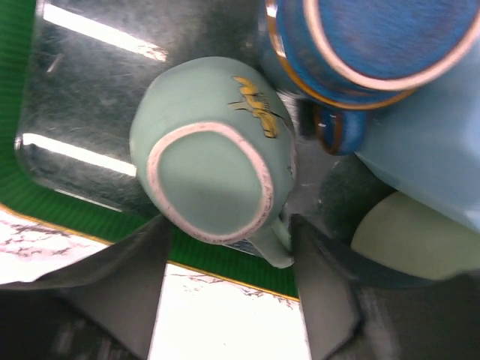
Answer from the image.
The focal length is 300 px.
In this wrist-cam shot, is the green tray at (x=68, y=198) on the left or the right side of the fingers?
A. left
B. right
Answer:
A
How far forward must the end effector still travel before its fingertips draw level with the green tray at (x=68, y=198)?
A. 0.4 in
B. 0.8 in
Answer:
B
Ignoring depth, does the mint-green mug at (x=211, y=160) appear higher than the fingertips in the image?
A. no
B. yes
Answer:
B
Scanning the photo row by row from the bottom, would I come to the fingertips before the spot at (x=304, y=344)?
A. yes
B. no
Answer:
B
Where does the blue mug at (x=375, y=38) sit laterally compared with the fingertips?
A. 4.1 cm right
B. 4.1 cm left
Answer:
A
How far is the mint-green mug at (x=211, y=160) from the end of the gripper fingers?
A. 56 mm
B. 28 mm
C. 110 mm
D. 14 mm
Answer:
A
